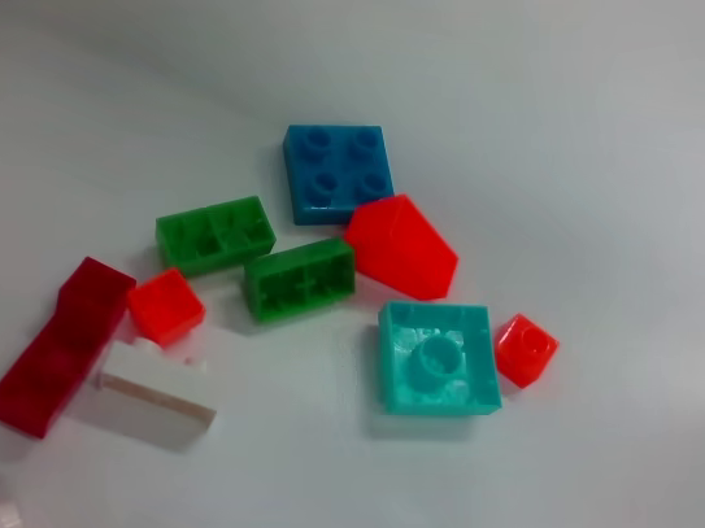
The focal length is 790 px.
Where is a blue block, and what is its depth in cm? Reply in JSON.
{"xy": [338, 173], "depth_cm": 25.0}
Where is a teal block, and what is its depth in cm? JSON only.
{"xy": [435, 357], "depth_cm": 23.0}
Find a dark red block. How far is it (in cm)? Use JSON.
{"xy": [60, 345], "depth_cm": 20.6}
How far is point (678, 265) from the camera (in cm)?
27.2
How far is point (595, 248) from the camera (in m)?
0.268
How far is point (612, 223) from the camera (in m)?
0.273
